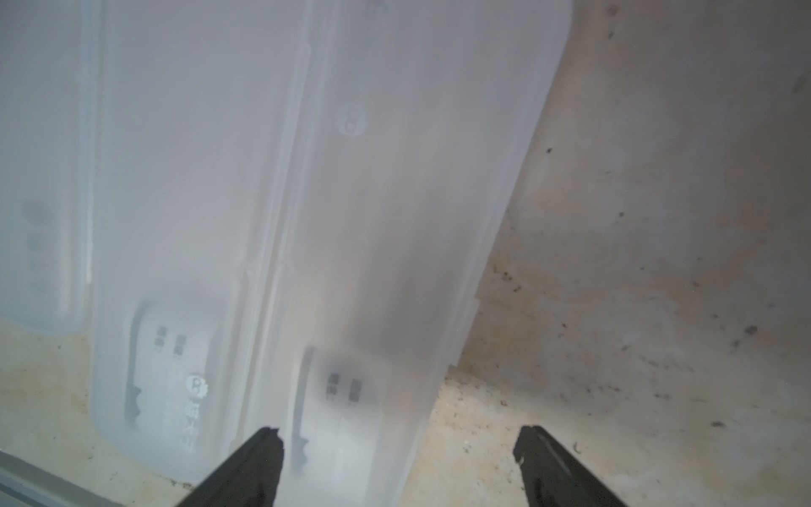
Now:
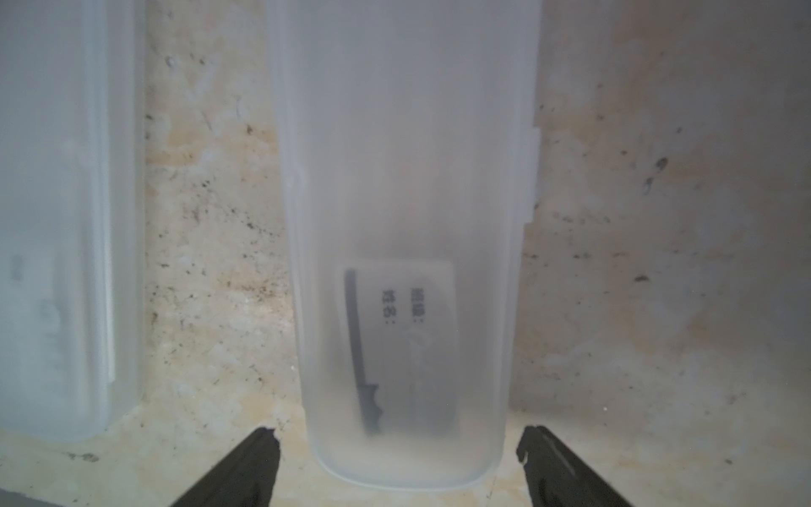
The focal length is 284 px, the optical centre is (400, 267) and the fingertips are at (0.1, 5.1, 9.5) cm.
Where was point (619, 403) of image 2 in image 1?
out of view
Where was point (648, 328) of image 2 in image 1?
[719, 467]
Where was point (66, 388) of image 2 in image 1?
[198, 441]
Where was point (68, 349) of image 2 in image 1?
[207, 412]
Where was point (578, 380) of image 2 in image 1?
[645, 501]
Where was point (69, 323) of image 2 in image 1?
[212, 392]
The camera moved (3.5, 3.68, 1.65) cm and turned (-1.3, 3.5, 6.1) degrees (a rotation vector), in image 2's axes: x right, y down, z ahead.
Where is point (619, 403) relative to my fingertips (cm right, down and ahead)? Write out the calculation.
Same point in image 1: out of view, so can't triangulate
Depth by eye ≈ 11.2 cm
Right of the camera ≈ 8.6 cm
Down from the camera ≈ 5.0 cm
Offset = (right, down, depth) - fingertips = (8.6, 5.0, 11.2) - (0.1, 5.1, 9.5) = (8.5, -0.1, 1.7) cm
Would the fingertips close on that exact spot? no
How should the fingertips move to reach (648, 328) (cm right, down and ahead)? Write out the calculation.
Same point in image 1: (719, 467)
Lens distortion: small, but non-square pixels can throw off triangulation
Depth by eye ≈ 10.4 cm
Right of the camera ≈ 9.1 cm
Down from the camera ≈ 2.0 cm
Offset = (right, down, depth) - fingertips = (9.1, 2.0, 10.4) - (0.1, 5.1, 9.5) = (9.0, -3.1, 0.9) cm
Would the fingertips close on that exact spot? no
